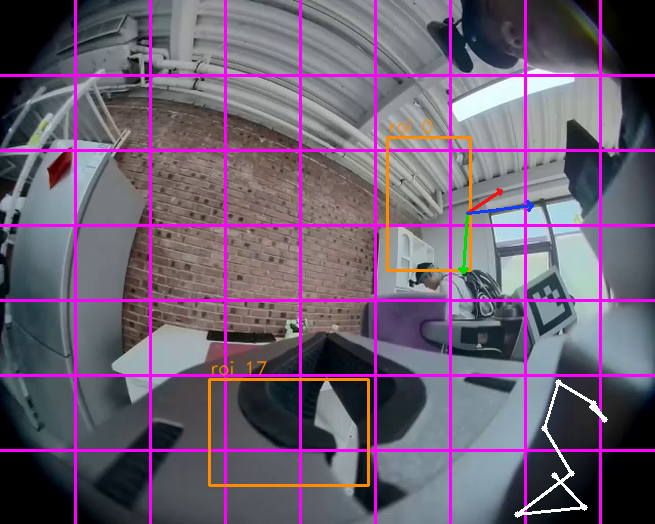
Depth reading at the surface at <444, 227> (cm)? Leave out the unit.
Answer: 225.0
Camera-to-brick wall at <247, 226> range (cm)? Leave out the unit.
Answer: 104.4
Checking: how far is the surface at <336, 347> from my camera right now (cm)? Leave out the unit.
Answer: 9.3
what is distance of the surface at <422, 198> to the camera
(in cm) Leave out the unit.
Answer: 207.6
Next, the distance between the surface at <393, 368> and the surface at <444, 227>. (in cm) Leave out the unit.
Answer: 303.4
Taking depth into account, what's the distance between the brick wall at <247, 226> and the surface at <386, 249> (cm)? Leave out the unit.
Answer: 137.5
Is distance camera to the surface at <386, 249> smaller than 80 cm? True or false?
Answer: false
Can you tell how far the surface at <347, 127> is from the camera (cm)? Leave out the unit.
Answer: 111.7
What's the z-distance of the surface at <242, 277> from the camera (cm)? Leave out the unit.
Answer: 100.1
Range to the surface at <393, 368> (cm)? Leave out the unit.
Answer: 5.9
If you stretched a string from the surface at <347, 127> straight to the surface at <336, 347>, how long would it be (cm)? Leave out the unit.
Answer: 161.4
